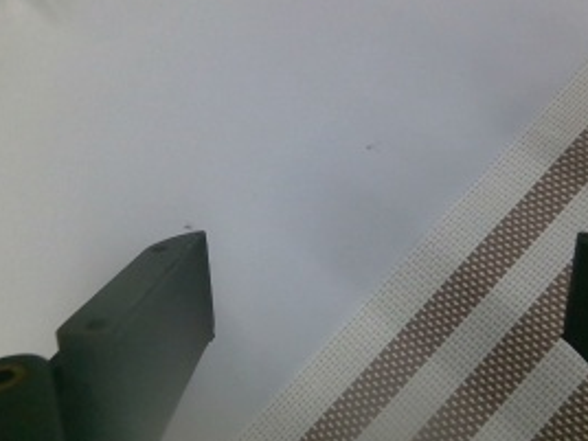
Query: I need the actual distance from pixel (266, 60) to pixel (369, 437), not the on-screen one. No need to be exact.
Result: It's about 14 cm.
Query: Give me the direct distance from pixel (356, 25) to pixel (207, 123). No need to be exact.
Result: Roughly 7 cm in a straight line.
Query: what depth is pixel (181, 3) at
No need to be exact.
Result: Pixel (181, 3) sits about 21 cm away.
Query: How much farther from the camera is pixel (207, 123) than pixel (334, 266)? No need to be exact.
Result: About 3 cm further away.
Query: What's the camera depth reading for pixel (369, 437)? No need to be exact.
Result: Depth: 13 cm.
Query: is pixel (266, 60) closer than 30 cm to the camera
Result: Yes
